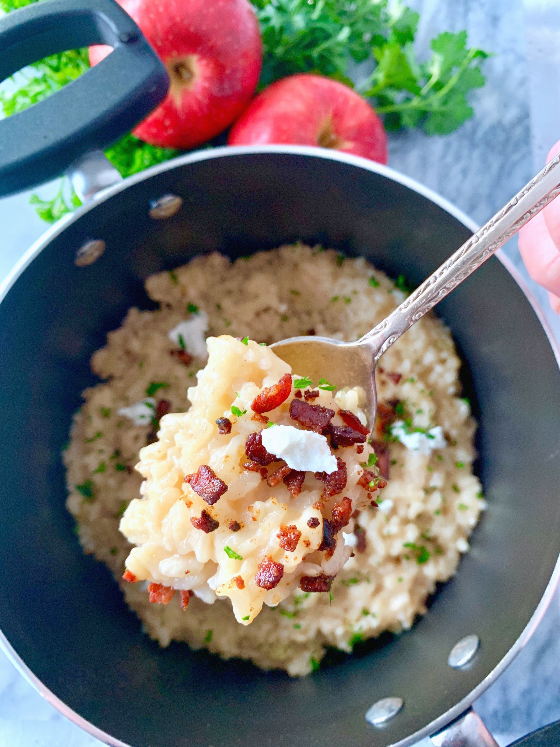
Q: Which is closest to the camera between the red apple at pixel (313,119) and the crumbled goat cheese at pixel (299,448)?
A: crumbled goat cheese
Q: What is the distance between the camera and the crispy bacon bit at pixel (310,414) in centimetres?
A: 26.5
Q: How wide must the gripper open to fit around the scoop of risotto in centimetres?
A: 7.3
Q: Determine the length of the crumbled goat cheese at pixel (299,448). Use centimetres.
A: 2.5
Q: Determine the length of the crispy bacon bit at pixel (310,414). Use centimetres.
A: 1.4
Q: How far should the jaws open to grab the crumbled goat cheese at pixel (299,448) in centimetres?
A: 1.2
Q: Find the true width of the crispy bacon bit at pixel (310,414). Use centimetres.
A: 0.7
